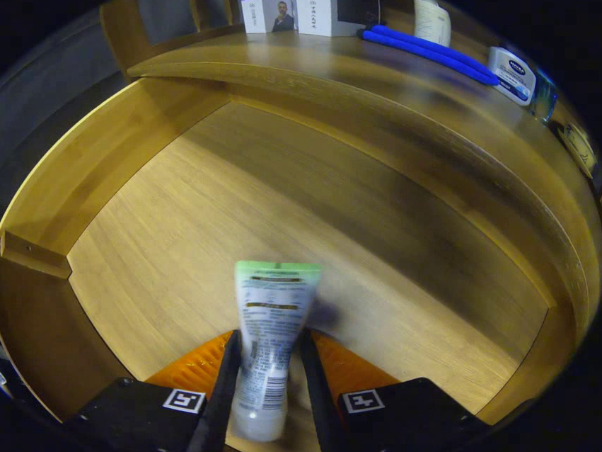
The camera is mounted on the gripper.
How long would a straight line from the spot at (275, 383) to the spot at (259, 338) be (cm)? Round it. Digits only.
3
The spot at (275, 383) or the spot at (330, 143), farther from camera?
spot at (330, 143)
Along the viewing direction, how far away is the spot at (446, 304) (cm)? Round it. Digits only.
14
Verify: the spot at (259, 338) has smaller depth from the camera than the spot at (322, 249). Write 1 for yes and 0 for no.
1
